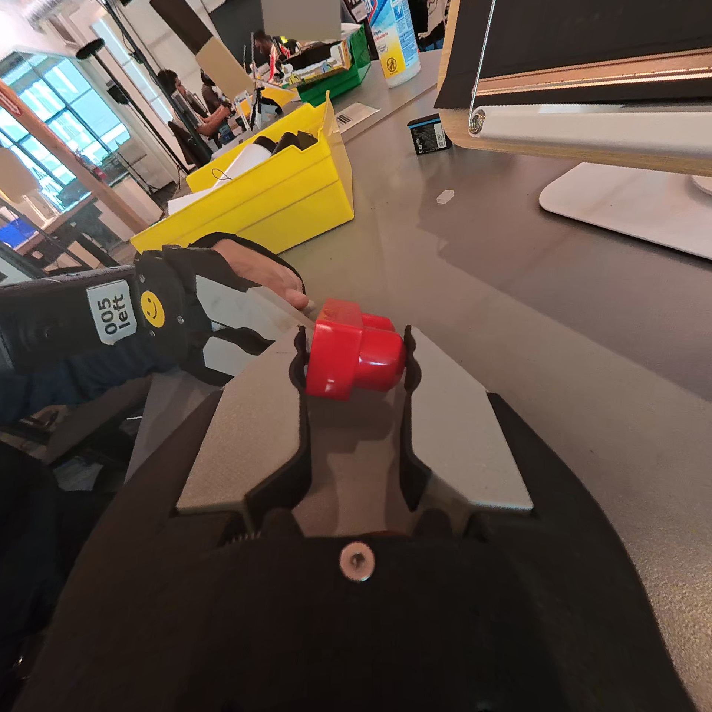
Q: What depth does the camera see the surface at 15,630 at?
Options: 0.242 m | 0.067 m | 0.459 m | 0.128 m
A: 0.242 m
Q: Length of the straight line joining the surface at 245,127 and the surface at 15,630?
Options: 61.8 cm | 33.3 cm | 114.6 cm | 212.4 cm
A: 212.4 cm
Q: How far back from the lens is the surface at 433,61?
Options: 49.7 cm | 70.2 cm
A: 70.2 cm
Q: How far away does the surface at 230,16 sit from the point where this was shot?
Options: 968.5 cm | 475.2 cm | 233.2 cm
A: 475.2 cm
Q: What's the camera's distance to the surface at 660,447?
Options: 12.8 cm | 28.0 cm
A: 12.8 cm
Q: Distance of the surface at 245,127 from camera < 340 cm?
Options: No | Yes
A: Yes
